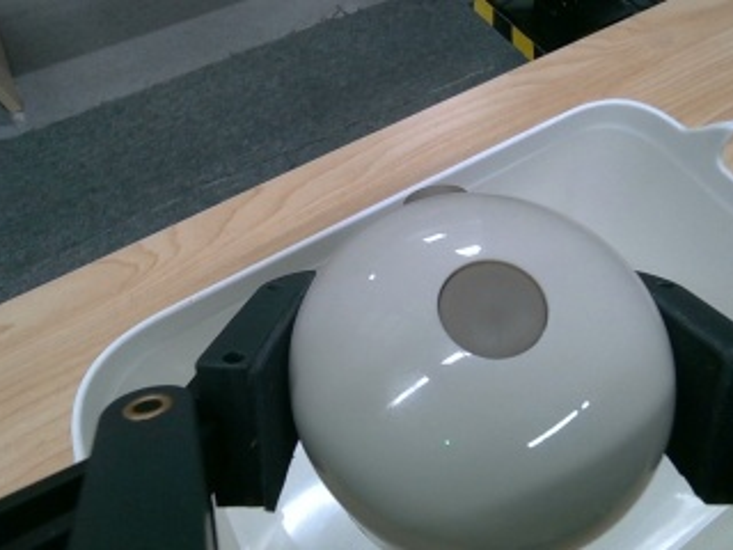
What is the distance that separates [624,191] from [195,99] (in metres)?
1.22

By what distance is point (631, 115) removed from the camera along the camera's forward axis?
211 millimetres

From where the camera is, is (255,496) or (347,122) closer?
(255,496)

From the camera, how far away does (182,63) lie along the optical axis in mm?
1324

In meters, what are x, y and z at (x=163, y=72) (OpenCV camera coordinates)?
(-0.512, -0.517, 1.313)

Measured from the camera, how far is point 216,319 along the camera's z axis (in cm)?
18.9

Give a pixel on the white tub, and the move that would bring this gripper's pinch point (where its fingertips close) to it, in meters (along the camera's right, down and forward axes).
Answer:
(656, 118), offset (0.105, -0.076, 0.092)

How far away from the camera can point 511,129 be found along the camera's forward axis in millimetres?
333

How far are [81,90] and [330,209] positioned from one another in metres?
1.27

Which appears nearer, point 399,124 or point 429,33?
point 399,124

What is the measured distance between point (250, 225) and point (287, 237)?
2.5 cm

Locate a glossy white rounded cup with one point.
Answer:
(479,402)

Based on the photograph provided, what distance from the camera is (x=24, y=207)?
1.14 m

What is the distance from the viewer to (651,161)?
21.6cm

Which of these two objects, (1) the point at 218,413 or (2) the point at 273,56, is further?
(2) the point at 273,56

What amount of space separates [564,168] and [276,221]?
6.73 inches

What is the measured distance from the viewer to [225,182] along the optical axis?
3.702 feet

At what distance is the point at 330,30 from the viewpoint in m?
1.35

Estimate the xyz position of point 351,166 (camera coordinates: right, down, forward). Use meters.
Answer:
(-0.009, -0.071, 0.328)
